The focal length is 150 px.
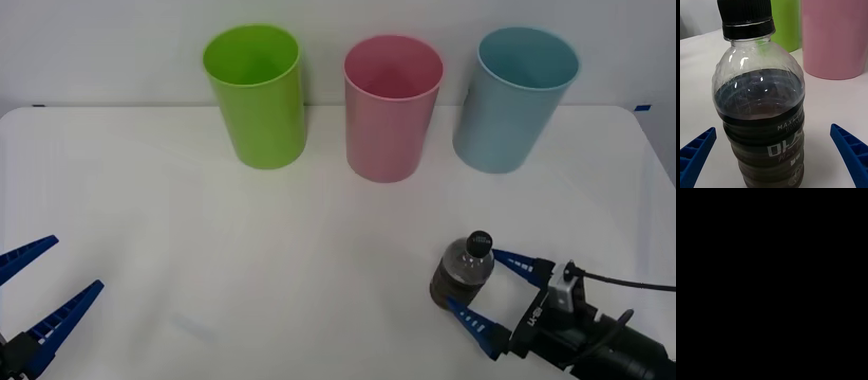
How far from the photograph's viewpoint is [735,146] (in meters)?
0.117

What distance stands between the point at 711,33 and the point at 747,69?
97.8 centimetres

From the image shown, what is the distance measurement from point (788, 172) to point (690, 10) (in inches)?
62.63

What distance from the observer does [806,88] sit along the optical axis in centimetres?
32.5

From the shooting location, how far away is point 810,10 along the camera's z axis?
0.286 metres

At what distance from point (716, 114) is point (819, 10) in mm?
268

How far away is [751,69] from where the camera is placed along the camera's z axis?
0.089m

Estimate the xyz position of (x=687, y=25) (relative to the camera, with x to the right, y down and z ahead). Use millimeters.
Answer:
(-892, -703, 1525)

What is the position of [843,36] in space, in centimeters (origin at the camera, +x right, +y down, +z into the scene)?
(13.0, -10.7, 28.3)

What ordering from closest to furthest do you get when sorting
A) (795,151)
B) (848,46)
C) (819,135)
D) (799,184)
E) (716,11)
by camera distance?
(795,151), (799,184), (819,135), (848,46), (716,11)

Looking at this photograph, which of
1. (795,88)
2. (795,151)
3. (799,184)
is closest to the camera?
(795,88)

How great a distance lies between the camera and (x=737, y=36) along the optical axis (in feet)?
0.271

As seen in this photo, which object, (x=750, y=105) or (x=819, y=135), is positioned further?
(x=819, y=135)

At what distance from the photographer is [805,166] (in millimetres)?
186

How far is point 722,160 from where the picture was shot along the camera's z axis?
0.204 metres

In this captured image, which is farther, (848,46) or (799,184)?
(848,46)

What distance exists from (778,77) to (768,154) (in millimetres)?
56

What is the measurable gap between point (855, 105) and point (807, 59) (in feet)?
0.492

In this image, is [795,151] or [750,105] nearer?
[750,105]

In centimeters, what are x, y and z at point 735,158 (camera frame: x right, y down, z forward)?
(-5.1, 8.4, 20.5)

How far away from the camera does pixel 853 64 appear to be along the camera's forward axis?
316 mm

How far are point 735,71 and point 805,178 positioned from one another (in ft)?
0.487

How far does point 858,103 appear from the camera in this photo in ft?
0.880
